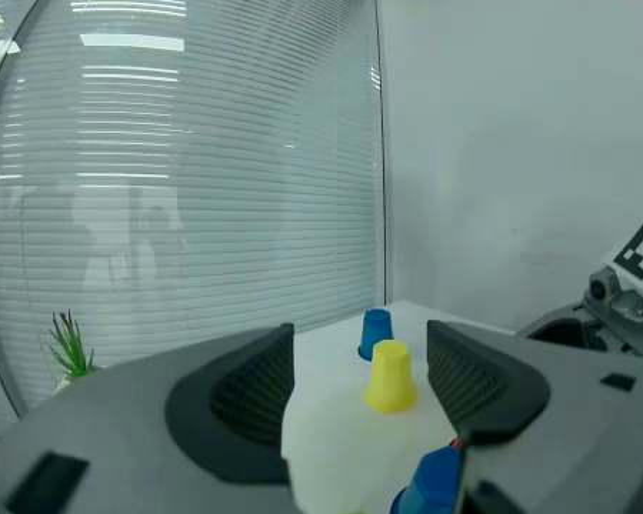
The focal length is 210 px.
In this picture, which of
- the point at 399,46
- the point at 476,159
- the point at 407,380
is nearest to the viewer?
the point at 407,380

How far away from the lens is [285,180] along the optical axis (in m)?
0.493

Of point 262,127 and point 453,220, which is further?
point 453,220

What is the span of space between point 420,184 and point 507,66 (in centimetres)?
44.3

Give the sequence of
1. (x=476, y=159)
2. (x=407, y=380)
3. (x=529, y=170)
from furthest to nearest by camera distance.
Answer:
(x=476, y=159)
(x=529, y=170)
(x=407, y=380)

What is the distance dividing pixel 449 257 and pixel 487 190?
0.218 m

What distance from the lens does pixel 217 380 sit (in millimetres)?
56

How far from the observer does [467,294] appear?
52.4 centimetres

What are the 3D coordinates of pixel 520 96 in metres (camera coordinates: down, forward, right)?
(-0.397, 0.305, 0.501)

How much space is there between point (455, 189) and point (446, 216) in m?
0.082

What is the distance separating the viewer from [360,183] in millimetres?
598

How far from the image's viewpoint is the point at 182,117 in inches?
14.37

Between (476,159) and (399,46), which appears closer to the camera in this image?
(476,159)

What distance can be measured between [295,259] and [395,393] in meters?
0.361

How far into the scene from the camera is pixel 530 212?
0.364 meters

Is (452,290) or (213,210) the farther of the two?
(452,290)

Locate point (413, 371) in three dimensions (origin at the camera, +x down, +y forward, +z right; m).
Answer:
(0.208, 0.344, 0.152)

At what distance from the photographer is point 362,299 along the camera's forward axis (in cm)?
64.3

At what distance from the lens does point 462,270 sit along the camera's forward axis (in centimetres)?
52.6

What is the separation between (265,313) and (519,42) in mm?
999

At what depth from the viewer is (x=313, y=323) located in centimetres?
57.1

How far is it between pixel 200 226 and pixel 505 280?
2.374 feet

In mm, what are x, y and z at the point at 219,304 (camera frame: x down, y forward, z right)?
(105, 456, -217)
